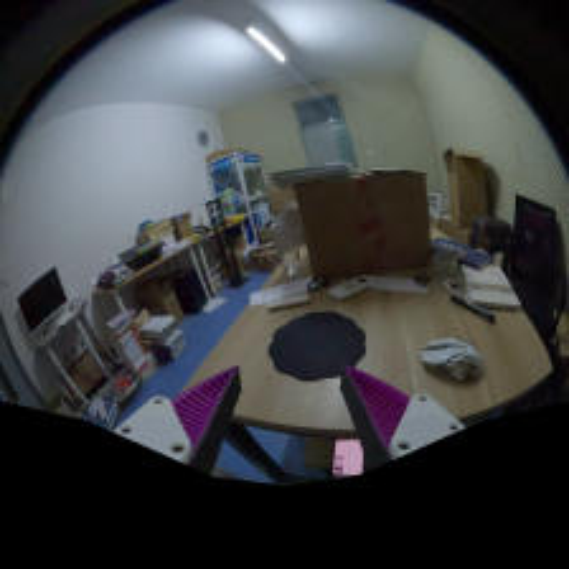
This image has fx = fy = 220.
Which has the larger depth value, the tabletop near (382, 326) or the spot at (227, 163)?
spot at (227, 163)
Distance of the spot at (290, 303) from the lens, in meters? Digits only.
0.609
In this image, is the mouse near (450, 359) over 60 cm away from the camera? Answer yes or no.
No
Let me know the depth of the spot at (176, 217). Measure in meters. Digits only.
2.351
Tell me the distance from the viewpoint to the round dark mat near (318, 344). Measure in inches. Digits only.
17.5
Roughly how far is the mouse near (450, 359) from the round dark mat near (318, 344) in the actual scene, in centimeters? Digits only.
26.7
